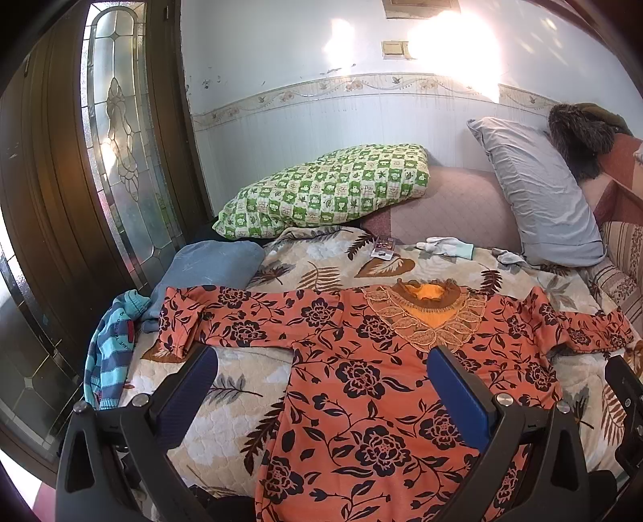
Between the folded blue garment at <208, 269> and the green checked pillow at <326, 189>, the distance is 0.390 metres.
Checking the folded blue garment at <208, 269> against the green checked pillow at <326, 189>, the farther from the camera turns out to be the green checked pillow.
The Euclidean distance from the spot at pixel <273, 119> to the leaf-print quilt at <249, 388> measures 1.081 metres.
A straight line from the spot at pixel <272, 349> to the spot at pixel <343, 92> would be 0.974 metres long.
